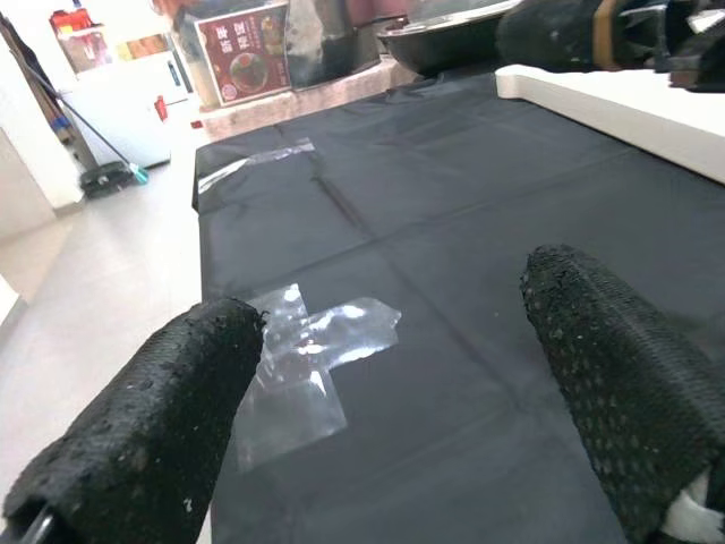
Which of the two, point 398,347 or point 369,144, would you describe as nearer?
point 398,347

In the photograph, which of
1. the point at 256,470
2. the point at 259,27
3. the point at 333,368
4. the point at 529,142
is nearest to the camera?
the point at 256,470

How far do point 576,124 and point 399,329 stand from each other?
1.207 ft

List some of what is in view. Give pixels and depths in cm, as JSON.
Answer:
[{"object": "bag", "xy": [306, 351], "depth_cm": 28.2}]

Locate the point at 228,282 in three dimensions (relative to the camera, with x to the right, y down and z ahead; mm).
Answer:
(-113, 10, 373)

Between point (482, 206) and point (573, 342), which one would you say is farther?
point (482, 206)

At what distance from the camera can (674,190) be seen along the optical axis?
358 mm

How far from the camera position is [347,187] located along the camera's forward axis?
0.48m

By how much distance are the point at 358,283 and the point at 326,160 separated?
277 millimetres

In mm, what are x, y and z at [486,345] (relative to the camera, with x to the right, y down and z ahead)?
(66, 42, 260)

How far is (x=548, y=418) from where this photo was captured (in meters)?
0.21

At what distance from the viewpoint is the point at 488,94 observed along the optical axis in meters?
0.67

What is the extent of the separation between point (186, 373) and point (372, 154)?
50.5cm

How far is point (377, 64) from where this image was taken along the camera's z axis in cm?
114.4

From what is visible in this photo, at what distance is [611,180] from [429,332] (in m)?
0.23

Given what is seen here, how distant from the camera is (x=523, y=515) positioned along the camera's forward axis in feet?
0.59

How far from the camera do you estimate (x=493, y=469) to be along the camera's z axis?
197 mm

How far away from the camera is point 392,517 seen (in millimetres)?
187
